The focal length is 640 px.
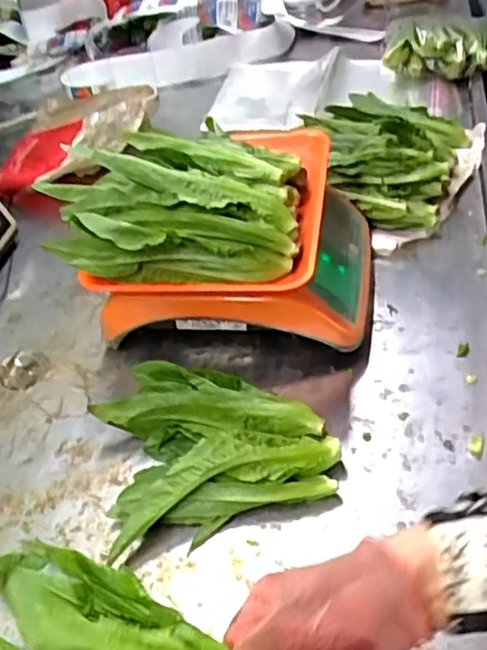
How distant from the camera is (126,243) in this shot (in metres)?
0.587

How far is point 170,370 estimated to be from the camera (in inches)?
25.25

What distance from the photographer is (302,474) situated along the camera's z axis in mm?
550

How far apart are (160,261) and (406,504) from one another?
1.026 feet

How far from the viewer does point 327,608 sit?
0.315 m

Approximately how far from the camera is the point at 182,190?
0.582 m

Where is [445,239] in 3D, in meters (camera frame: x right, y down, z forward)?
(0.250, -0.104, 0.792)

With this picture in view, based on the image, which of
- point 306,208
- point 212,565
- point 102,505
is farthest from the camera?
point 306,208

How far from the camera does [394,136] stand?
2.725ft

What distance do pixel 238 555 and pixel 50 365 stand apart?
32.8cm

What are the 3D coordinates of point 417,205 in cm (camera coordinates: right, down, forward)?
(21.9, -15.0, 80.9)

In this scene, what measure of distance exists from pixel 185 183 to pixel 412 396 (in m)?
0.298

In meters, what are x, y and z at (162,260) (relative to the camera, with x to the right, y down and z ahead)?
(-0.075, -0.059, 0.601)

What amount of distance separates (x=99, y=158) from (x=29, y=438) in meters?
0.286

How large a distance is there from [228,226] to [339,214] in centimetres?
22.1

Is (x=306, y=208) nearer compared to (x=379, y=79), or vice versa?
(x=306, y=208)

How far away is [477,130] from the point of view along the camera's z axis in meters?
0.906

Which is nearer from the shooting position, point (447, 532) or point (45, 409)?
point (447, 532)

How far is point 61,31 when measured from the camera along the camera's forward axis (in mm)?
1332

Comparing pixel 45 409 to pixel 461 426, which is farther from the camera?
pixel 45 409

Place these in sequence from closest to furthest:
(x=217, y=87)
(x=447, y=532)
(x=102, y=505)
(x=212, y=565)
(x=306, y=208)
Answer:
(x=447, y=532) < (x=212, y=565) < (x=102, y=505) < (x=306, y=208) < (x=217, y=87)

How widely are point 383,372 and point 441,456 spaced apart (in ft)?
0.383

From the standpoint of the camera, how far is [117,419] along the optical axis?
616 mm
